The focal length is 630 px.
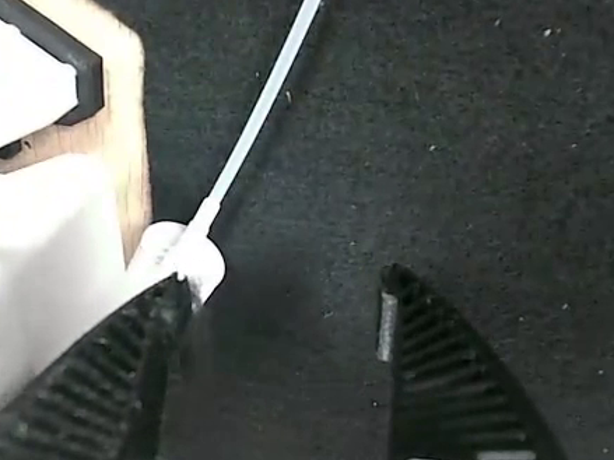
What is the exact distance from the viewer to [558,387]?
179mm

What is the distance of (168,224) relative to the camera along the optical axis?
0.549ft

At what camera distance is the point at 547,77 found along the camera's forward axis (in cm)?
14.1

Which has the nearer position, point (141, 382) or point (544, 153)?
point (141, 382)

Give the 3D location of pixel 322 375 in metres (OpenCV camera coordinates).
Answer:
(0.004, 0.042, 0.187)

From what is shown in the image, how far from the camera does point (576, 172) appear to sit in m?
0.150

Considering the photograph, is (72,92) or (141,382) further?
(72,92)

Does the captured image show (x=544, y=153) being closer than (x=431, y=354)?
No

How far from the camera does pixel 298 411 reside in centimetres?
19.4

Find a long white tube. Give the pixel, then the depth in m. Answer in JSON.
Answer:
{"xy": [286, 51], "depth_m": 0.143}

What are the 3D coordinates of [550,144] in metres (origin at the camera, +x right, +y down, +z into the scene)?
(0.054, -0.019, 0.148)

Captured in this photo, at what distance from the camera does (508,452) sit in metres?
0.085

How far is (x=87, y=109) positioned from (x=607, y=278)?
0.439ft

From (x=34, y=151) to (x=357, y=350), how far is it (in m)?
0.104

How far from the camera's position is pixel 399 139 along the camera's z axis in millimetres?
151

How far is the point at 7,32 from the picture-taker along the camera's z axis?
0.142m

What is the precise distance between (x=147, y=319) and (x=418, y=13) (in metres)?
0.085

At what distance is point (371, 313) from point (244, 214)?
44 millimetres

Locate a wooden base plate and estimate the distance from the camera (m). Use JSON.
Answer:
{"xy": [112, 119], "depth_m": 0.156}
